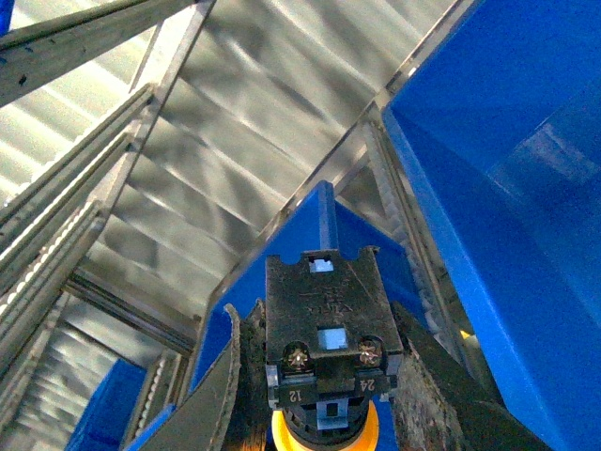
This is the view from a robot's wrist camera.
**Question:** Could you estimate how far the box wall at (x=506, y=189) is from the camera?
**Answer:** around 17.6 in

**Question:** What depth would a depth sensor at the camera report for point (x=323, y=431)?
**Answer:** around 4.0 in

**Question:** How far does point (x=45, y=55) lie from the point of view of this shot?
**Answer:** around 12.5 in

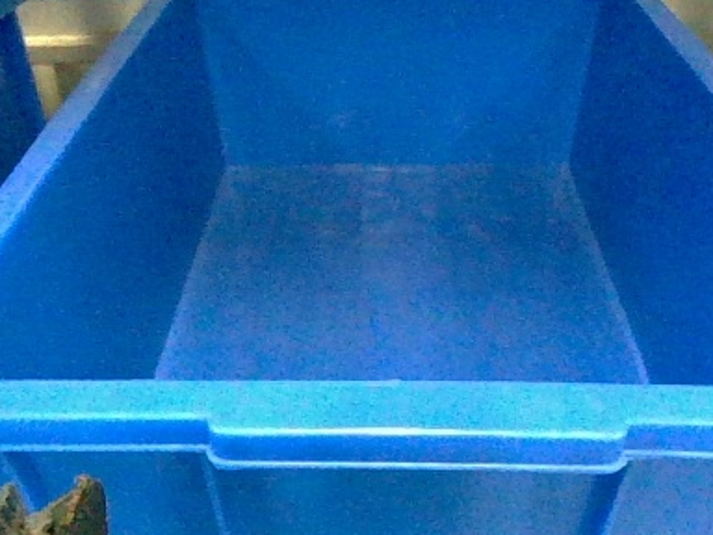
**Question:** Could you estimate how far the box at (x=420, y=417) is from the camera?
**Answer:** around 8.0 in

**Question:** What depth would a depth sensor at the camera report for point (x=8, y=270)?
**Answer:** around 11.5 in

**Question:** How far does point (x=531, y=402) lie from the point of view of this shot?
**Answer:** around 8.2 in

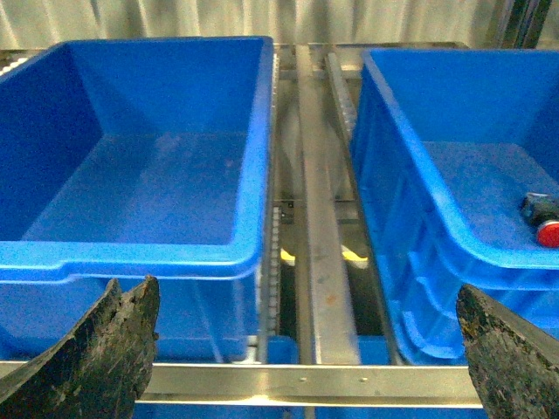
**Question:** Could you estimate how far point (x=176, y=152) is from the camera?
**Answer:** around 24.9 in

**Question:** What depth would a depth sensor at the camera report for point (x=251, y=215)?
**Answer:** around 9.8 in

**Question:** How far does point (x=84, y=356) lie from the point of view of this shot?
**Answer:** around 2.8 in

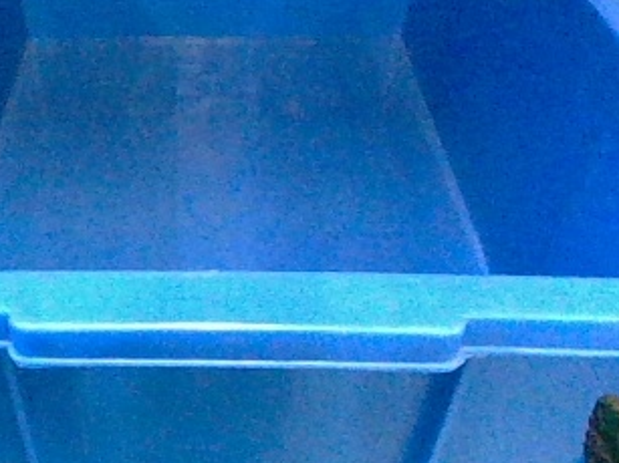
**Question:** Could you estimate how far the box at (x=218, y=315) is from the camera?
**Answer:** around 7.9 in

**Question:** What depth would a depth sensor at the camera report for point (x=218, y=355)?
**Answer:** around 8.0 in

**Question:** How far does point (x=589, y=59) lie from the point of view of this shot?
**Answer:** around 14.2 in

